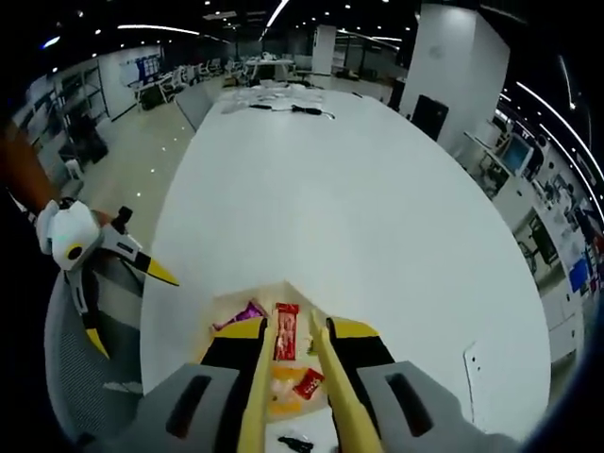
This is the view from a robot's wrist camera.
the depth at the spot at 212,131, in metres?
~0.653m
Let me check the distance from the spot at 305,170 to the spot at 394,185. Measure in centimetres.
~26.0cm
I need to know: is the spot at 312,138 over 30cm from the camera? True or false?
True
